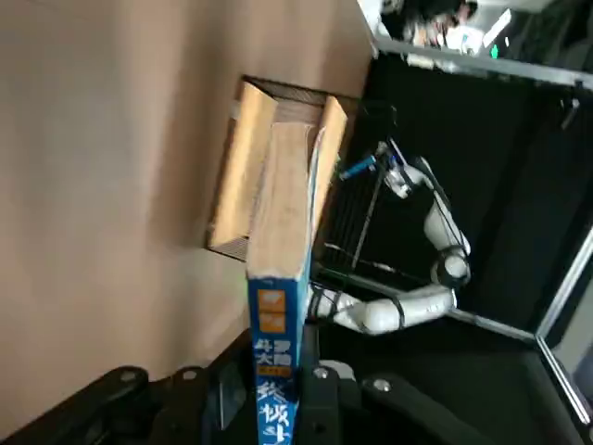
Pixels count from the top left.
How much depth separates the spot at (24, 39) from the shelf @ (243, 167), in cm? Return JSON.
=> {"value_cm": 39.0}
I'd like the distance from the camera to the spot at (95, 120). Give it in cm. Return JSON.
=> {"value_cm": 34.2}
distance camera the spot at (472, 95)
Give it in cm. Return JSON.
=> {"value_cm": 158.3}
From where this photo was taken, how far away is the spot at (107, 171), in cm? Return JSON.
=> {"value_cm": 37.3}
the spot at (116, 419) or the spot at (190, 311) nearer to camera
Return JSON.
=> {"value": "spot at (116, 419)"}
